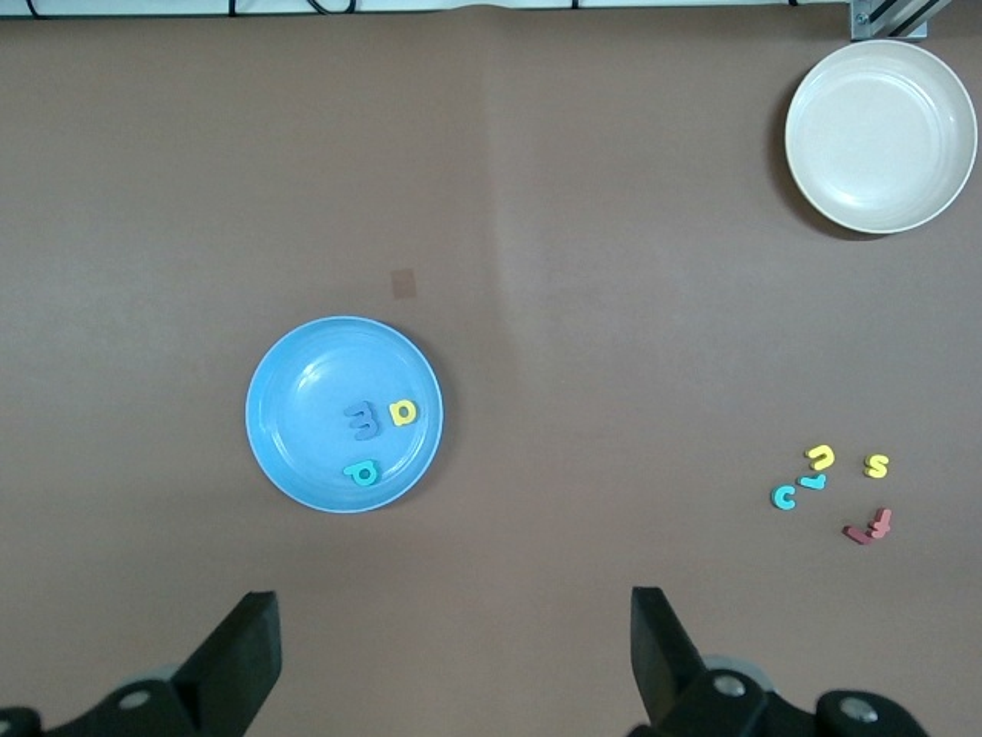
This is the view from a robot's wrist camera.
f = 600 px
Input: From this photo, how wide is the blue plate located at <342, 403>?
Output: Approximately 19.7 cm.
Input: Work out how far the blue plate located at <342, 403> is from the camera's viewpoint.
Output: Approximately 61.6 cm.
